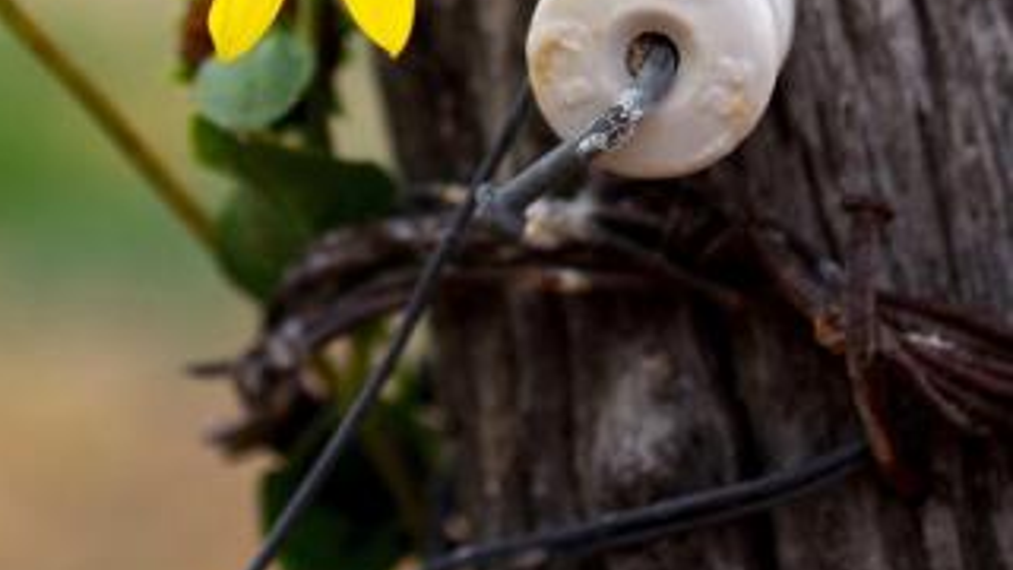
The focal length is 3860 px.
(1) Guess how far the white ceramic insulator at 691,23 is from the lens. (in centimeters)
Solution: It's roughly 59.6 cm from the lens.
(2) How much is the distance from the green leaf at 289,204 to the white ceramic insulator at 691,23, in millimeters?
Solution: Somewhere around 129 mm.
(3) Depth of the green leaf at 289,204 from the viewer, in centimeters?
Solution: I'd say 70.0 cm.
